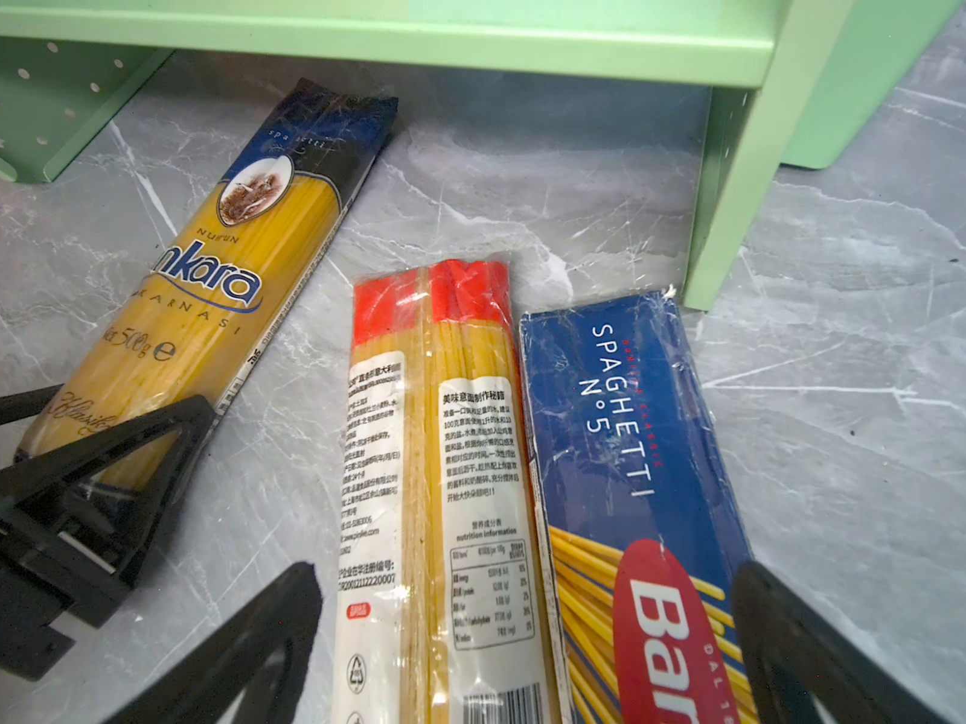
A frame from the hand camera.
<question>Sighting down the gripper, is the Barilla pack within 2.8 centimetres of that line?</question>
<answer>no</answer>
<question>Report the depth value at the Barilla pack. Round it.</question>
<answer>about 14 centimetres</answer>
